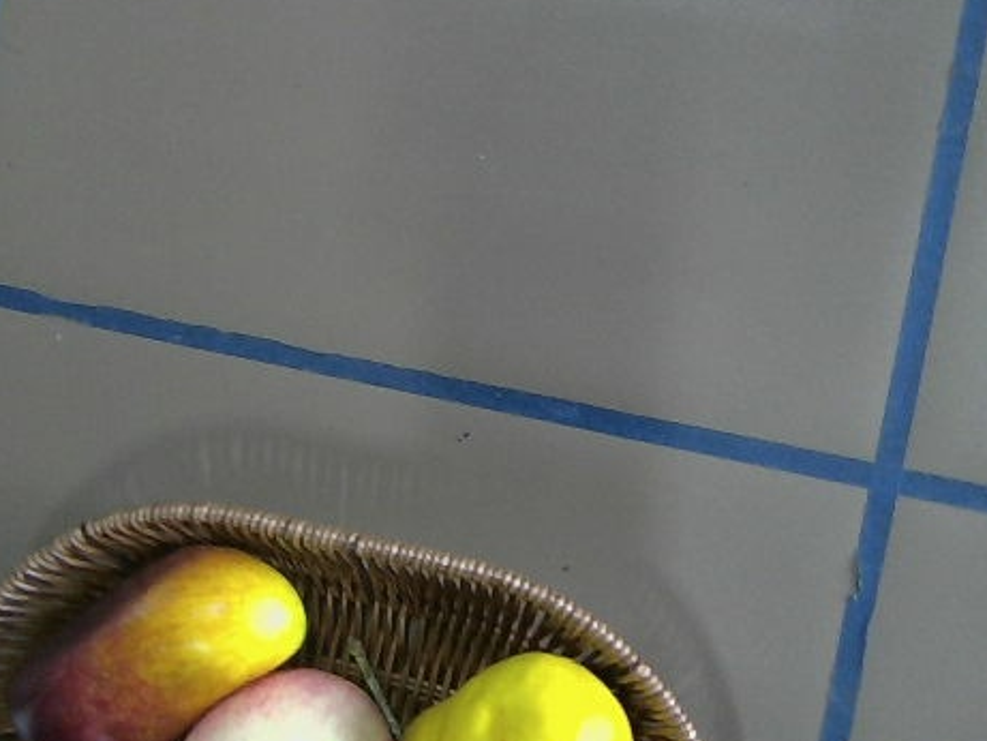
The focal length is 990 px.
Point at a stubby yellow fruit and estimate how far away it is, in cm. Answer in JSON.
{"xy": [534, 714], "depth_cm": 31.9}
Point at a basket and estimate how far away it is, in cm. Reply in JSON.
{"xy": [433, 617], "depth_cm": 38.2}
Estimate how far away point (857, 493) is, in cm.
36.8
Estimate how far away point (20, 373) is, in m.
0.433
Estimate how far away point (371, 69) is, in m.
0.405
